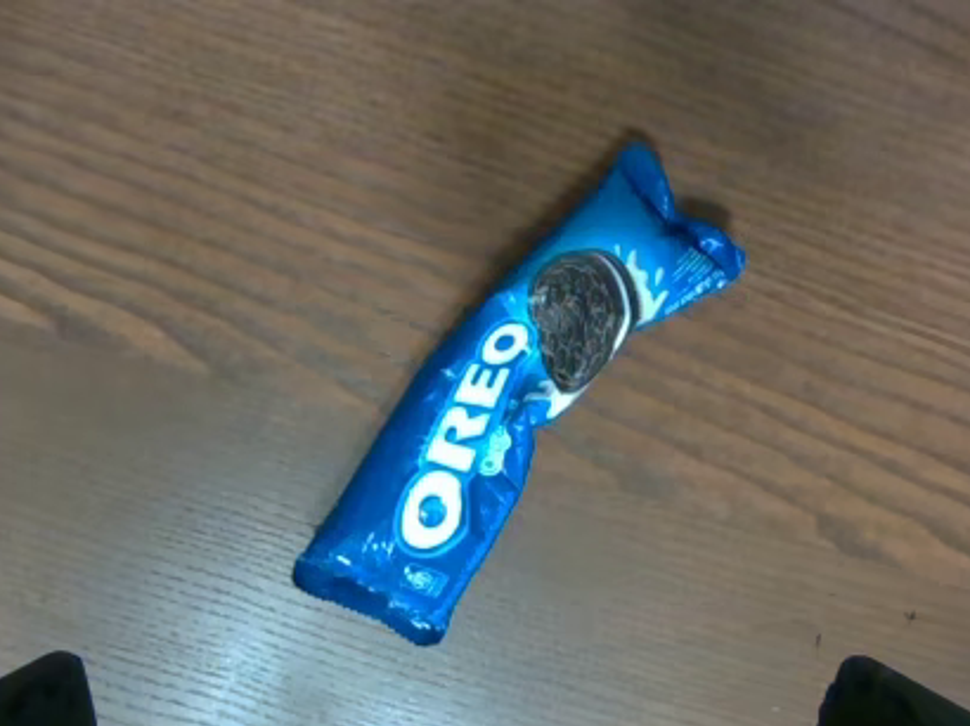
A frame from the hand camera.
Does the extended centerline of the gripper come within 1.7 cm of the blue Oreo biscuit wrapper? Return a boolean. false
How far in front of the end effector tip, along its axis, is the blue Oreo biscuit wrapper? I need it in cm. approximately 17.4 cm
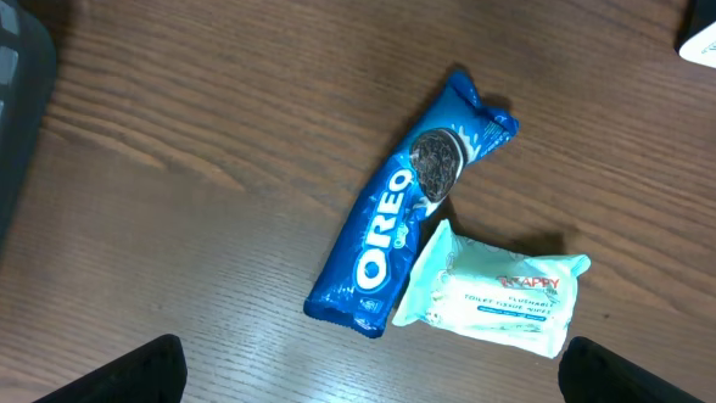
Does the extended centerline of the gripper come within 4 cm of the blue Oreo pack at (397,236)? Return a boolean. false
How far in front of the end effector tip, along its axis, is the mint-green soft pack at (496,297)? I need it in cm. approximately 14.3 cm
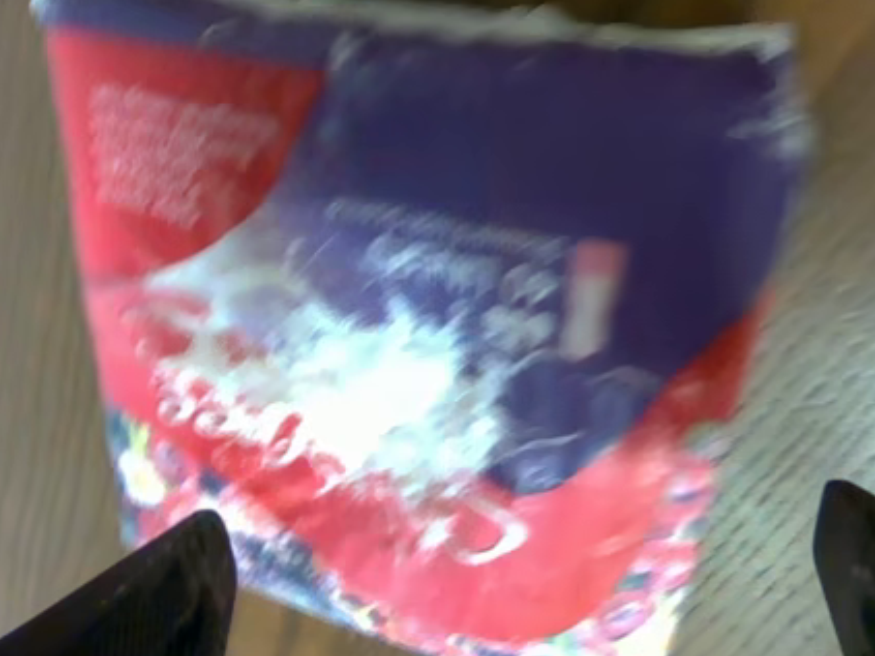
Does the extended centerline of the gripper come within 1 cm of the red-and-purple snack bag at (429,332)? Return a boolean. false
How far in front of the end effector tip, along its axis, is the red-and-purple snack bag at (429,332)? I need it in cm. approximately 2.4 cm
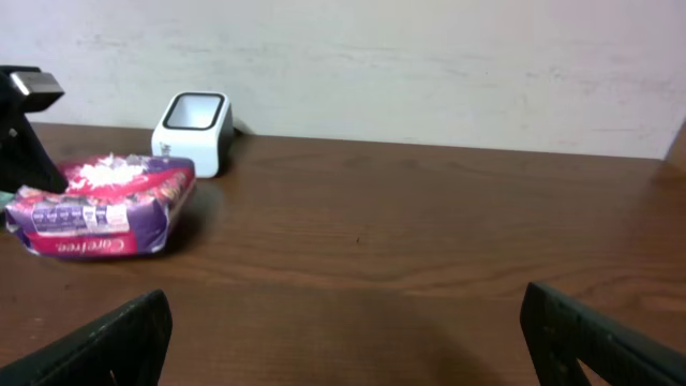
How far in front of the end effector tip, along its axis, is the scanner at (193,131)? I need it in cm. approximately 36.9 cm
